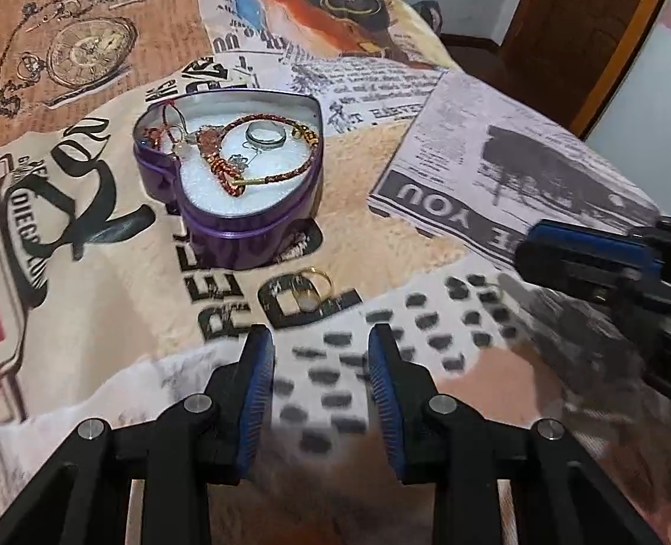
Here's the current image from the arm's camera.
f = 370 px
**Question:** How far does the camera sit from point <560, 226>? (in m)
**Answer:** Roughly 0.121 meters.

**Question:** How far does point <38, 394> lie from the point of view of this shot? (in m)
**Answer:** Roughly 0.111 meters.

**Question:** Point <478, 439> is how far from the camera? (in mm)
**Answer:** Roughly 69 millimeters.

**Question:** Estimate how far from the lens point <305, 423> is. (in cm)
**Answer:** Roughly 11.9 centimeters.

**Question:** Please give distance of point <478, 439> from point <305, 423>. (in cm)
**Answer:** Roughly 6.7 centimeters.

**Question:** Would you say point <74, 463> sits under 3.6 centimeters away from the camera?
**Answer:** No.

